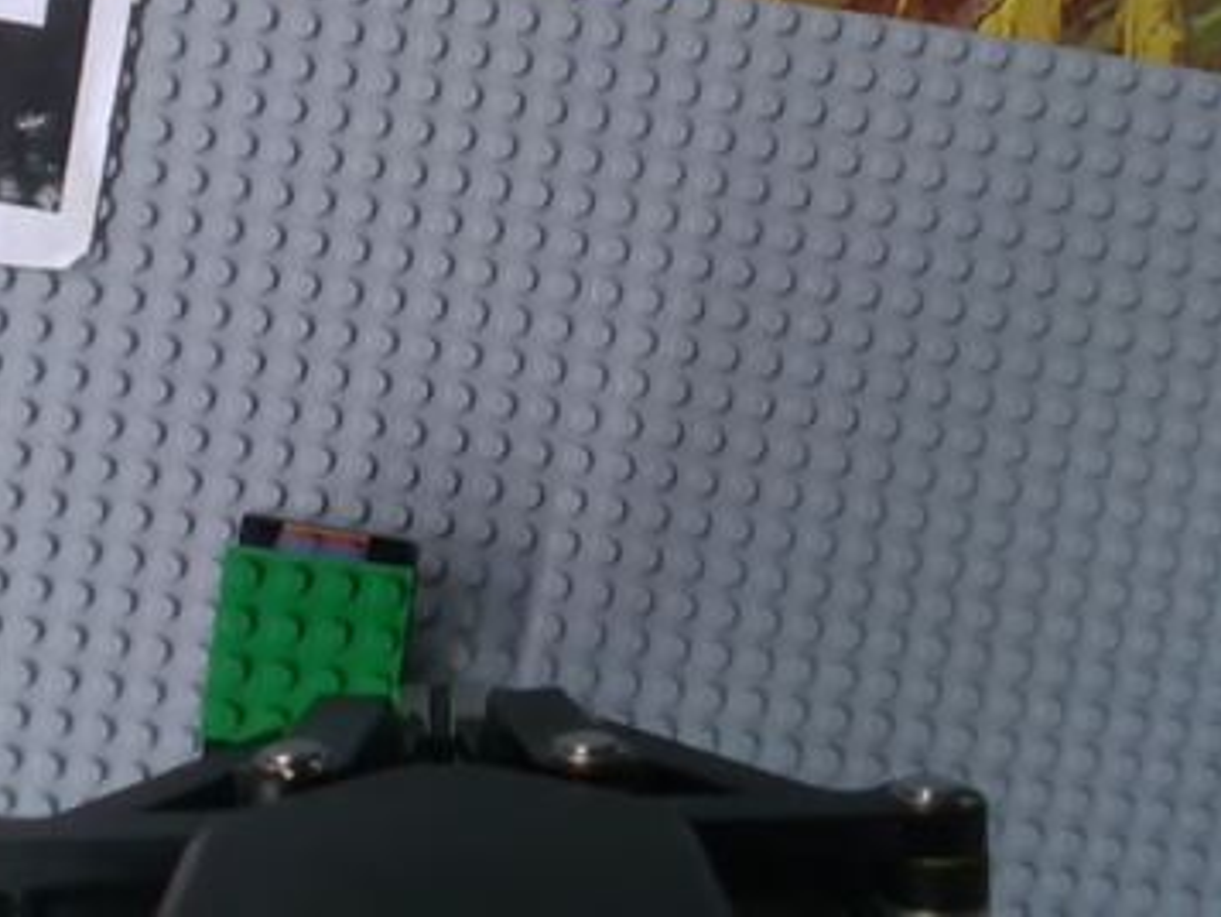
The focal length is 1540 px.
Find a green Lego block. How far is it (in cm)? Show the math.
Pixel: (309, 614)
Edges: (213, 644), (400, 667)
Apparent span = sqrt((400 - 213)^2 + (667 - 644)^2) = 188 px
Actual span: about 3.2 cm
Depth = focal length * actual span / apparent span = 1540 * 3.2 / 188 = 26.2 cm
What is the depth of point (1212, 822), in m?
0.29
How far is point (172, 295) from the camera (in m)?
0.29
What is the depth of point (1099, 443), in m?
0.29
